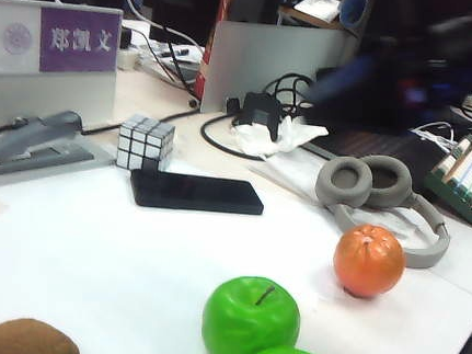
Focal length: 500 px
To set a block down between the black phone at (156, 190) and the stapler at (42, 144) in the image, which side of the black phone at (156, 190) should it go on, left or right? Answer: left
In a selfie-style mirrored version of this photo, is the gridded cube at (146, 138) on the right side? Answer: yes
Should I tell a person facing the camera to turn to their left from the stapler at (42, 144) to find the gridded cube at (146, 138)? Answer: yes
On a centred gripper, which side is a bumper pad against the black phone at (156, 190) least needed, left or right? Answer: right
